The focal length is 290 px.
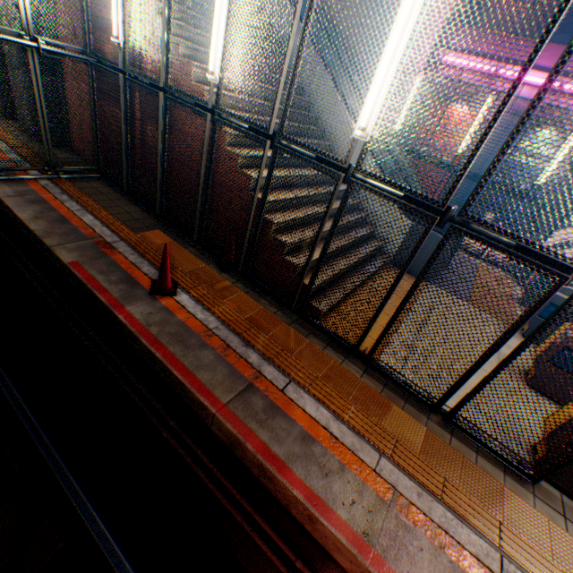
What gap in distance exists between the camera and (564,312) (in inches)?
113

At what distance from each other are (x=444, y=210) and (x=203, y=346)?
11.4 feet

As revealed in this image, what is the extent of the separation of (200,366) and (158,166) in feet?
14.2

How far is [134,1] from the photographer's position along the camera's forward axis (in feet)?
15.8

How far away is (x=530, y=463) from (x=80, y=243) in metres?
7.39

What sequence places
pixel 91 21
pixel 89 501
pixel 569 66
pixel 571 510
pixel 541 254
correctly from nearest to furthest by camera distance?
pixel 541 254 < pixel 89 501 < pixel 571 510 < pixel 91 21 < pixel 569 66

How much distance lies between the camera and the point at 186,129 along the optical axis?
5.43m

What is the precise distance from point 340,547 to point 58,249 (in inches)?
223

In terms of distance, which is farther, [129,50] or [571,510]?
[129,50]

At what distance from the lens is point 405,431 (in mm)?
3777

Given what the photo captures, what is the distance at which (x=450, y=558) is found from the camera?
2.78m

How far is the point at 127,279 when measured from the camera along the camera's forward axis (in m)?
4.63

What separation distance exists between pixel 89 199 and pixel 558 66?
303 inches

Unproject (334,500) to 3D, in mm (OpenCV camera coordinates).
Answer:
(484, 2165, 2893)

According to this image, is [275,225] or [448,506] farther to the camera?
[275,225]

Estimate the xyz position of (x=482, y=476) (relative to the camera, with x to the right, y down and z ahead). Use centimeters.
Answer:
(243, 236, 355)

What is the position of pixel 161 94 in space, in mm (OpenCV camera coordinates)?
(-2232, -3433, 5121)

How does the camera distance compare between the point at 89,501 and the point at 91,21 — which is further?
the point at 91,21

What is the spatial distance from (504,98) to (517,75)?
6.9 inches

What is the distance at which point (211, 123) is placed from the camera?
16.5 ft

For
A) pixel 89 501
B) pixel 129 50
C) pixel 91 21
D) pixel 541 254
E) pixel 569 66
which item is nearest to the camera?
pixel 541 254

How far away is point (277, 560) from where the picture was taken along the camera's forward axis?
3.02m

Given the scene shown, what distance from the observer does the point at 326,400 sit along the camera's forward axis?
12.5 ft
